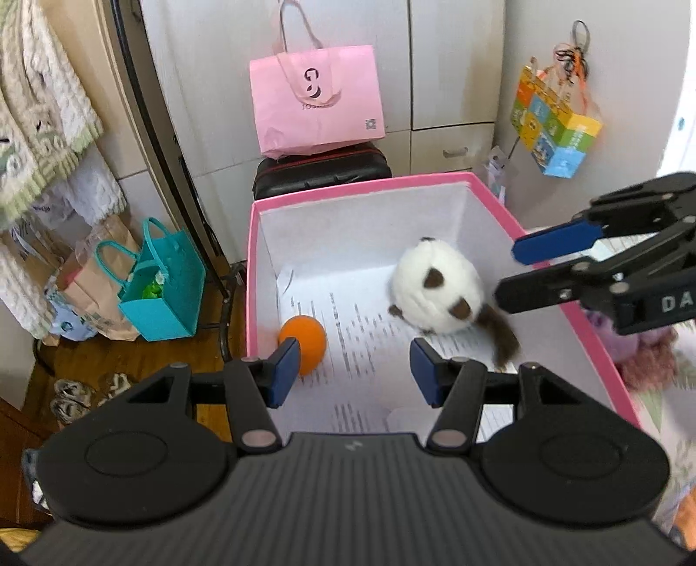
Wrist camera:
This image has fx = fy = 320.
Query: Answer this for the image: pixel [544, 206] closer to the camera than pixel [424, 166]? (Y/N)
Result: Y
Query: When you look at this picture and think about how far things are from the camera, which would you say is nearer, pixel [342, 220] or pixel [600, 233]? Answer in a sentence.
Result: Weighing pixel [342, 220] against pixel [600, 233] for camera distance, the nearer is pixel [600, 233].
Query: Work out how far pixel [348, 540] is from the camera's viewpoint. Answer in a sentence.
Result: The camera sees pixel [348, 540] at a depth of 3.4 cm.
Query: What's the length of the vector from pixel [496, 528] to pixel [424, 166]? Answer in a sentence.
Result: As the crow flies, pixel [496, 528] to pixel [424, 166] is 114.2 cm.
